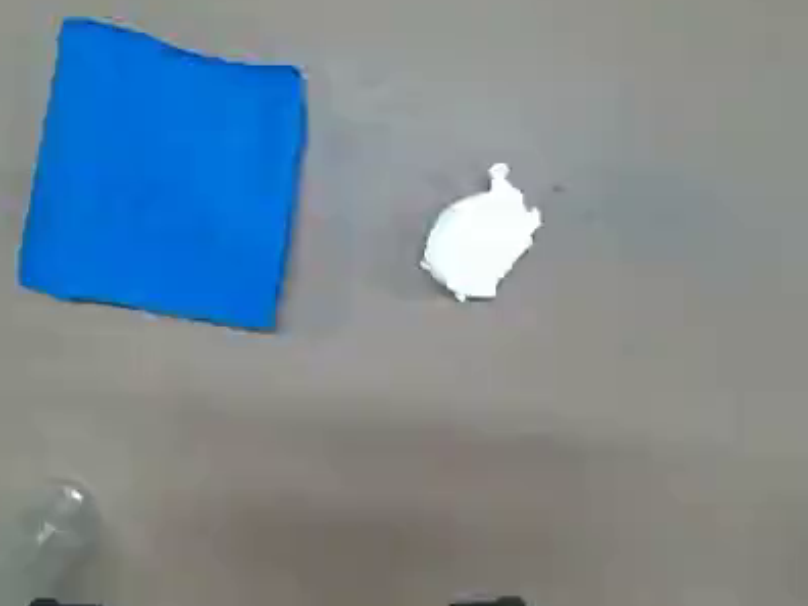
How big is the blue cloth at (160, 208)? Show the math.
Actual size ≈ 17.8 cm
Endpoints: (144, 308), (187, 52)
Size in pixels = √((187 - 144)² + (308 - 52)²) = 260 px
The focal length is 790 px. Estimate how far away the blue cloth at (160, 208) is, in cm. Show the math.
Distance from the camera = focal length × actual size / size in pixels = 790 × 17.8 / 260 = 54.1 cm
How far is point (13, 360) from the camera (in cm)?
59.9
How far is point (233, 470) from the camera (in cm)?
60.6
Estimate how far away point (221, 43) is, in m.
0.567
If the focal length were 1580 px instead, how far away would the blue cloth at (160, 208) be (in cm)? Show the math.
Distance from the camera = focal length × actual size / size in pixels = 1580 × 17.8 / 260 = 108.2 cm
